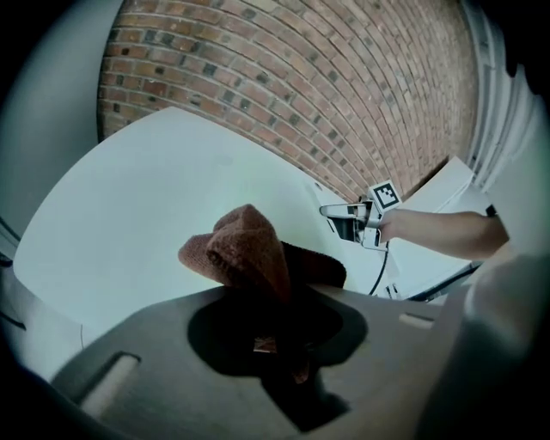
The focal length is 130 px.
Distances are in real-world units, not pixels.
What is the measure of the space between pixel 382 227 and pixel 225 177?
0.382 m

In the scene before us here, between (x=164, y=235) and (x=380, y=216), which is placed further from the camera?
(x=380, y=216)

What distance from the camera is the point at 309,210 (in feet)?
1.430

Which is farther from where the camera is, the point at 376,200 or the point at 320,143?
the point at 320,143

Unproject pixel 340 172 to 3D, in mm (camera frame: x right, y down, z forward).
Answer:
(395, -267, 707)

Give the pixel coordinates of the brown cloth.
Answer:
[247,252]

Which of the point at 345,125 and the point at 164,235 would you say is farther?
the point at 345,125

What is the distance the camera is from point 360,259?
0.467 meters

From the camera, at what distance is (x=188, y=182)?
214mm

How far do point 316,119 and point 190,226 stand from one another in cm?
59.8

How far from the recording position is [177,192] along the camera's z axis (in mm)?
189

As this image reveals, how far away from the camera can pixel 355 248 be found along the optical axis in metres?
0.491

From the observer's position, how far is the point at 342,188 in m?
0.817

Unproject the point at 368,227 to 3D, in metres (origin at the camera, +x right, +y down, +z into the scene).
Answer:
(0.215, 0.024, 0.261)

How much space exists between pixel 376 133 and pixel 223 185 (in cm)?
79.3

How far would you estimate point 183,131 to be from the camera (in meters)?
0.283

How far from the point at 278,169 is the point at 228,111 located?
30.1 centimetres

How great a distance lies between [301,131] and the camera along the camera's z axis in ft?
1.645
